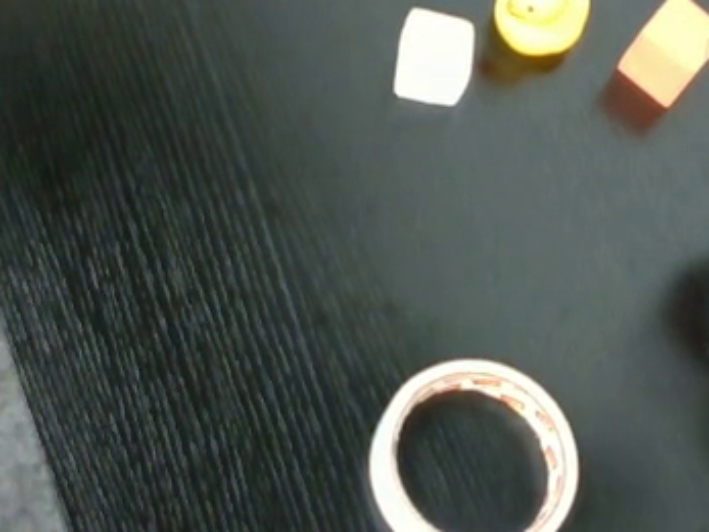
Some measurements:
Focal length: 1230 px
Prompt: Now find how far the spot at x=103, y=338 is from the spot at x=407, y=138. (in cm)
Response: around 18 centimetres

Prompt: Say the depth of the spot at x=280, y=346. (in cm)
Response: around 56 centimetres

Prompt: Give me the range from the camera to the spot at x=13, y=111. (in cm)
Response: around 58 centimetres

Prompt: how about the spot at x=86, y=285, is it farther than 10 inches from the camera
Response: yes

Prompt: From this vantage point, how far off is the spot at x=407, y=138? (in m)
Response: around 0.62 metres

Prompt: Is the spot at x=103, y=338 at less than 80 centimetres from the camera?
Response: yes

